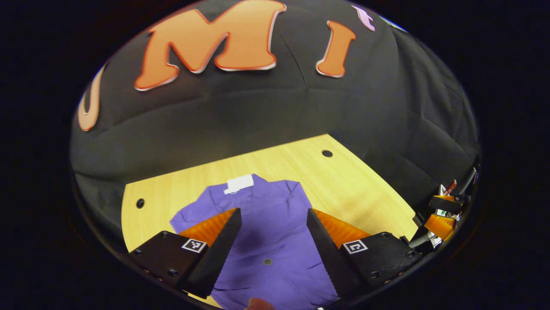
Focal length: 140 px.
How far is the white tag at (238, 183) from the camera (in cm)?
50.3
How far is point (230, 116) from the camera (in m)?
0.40
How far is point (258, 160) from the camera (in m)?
0.58
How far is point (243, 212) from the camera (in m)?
0.39
